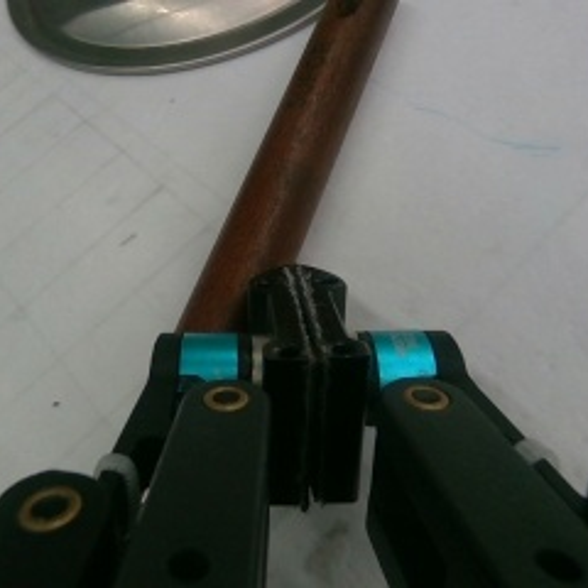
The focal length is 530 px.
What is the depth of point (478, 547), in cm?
4.6
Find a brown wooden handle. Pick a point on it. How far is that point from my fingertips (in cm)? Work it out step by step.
Where the fingertips would meet: pixel (279, 324), depth ≈ 11.2 cm
Brown wooden handle: pixel (265, 229), depth ≈ 9.3 cm
Ahead = object depth − fingertip depth = 9.3 − 11.2 = -1.9 cm
Right of the fingertips ≈ -0.4 cm
Down from the fingertips ≈ -1.8 cm
Total distance = √(ahead² + right² + down²) = √((-1.9)² + (-0.4)² + (-1.8)²) = 2.6 cm
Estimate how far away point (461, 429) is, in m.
0.061
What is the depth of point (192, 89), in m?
0.154
